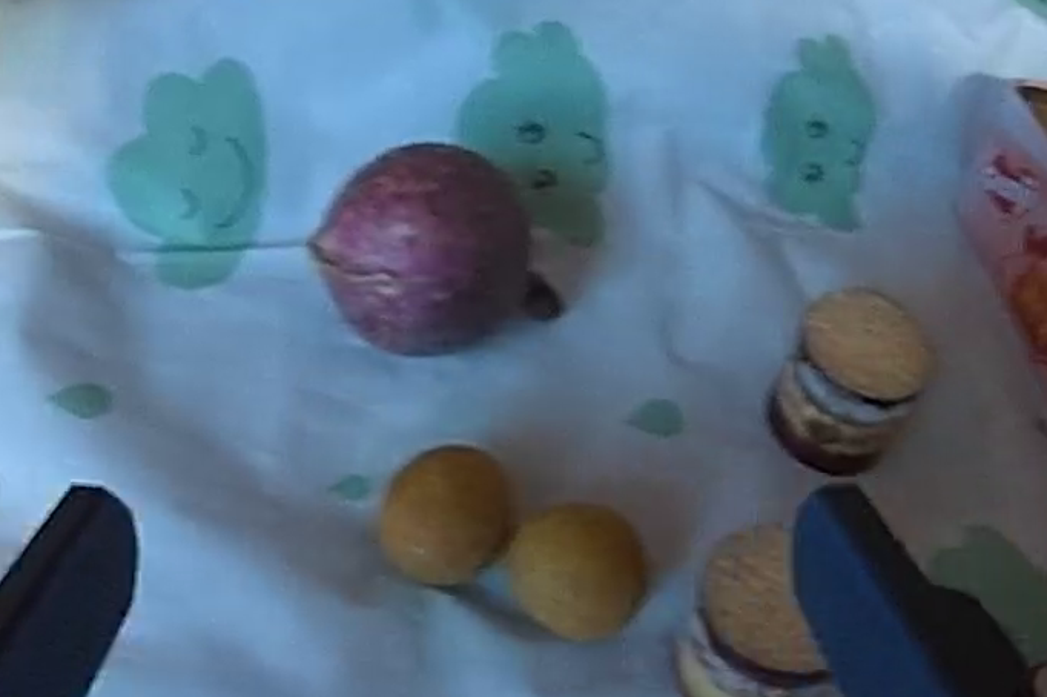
Treating the image as a 2D array with row 0 at the bottom, is the purple fruit located at <424, 244> in a lower-numbered row than the tan fruit located at <450, 501>? No.
If a camera's view just spans the purple fruit located at <424, 244>, would the tan fruit located at <450, 501> at that same distance fit inside it too? Yes.
Does a band rising from the image's bottom edge touch the purple fruit located at <424, 244> before it touches the tan fruit located at <450, 501>? No.
Held at the same distance in front of a wrist camera, which would block less of the view, the tan fruit located at <450, 501> or the purple fruit located at <424, 244>? The tan fruit.
